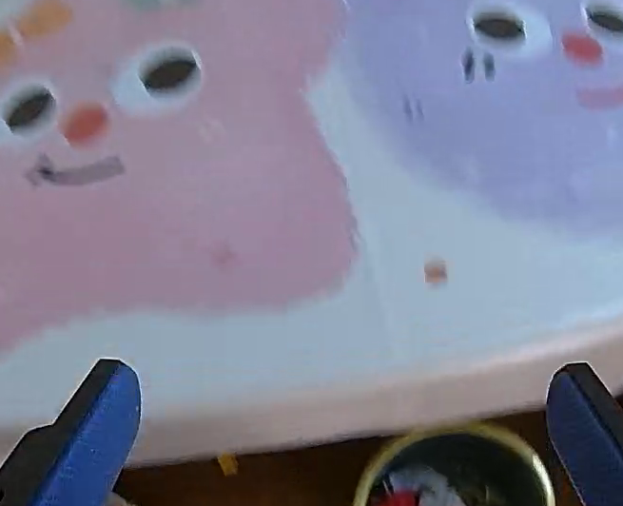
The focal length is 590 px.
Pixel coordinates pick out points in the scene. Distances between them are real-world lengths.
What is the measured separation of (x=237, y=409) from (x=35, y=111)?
0.272 meters

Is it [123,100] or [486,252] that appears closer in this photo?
[486,252]

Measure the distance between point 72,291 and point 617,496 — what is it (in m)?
0.315

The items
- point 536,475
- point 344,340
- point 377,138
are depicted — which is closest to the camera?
point 344,340

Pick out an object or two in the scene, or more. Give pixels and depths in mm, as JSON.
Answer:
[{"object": "small desk", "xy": [509, 329], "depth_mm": 309}]

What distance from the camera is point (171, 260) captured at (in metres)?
0.340

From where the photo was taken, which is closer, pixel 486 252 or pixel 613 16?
pixel 486 252

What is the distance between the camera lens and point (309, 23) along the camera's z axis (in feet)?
1.405

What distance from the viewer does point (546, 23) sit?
416 millimetres

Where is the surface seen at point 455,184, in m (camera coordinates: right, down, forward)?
(0.087, -0.041, 0.352)

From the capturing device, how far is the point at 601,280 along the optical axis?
0.316 meters

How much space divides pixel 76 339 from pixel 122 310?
0.106 ft

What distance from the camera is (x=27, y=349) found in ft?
1.045

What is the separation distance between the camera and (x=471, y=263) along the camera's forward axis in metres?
0.327

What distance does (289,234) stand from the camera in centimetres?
34.3

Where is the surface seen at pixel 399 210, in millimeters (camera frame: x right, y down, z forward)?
(52, -25, 346)

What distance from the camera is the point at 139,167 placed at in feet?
1.221

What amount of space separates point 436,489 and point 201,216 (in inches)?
23.65
